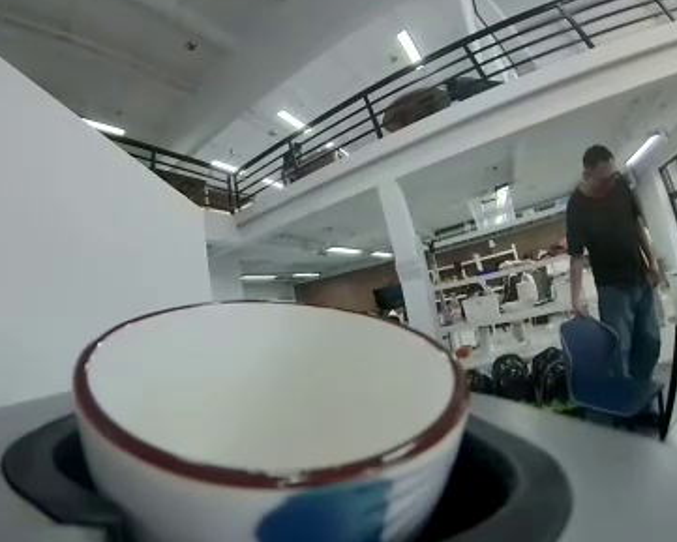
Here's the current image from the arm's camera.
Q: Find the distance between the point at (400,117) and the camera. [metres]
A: Approximately 3.331 metres.
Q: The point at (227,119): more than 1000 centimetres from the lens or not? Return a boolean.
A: False
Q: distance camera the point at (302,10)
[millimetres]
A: Maybe 3500 millimetres.
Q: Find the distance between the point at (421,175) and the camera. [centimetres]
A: Around 315.6 centimetres.
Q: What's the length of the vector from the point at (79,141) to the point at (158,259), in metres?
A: Around 0.828 metres.
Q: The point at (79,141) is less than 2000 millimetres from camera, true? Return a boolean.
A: True
